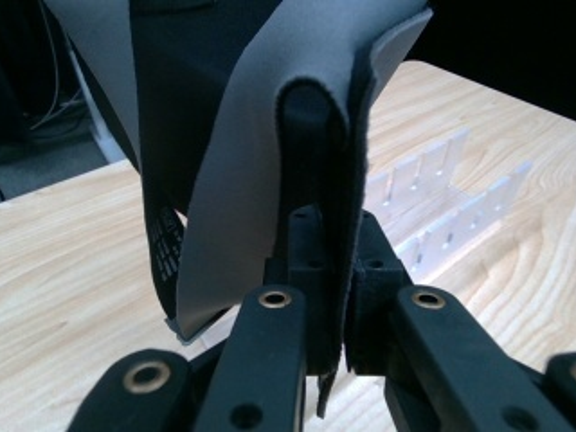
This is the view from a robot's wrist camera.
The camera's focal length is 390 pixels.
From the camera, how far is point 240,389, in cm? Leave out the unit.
5.3
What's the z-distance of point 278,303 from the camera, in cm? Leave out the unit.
7.3
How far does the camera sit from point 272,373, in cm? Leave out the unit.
5.6
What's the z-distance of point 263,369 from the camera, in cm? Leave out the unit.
5.6
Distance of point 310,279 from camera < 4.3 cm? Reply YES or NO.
NO
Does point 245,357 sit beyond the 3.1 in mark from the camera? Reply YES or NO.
NO
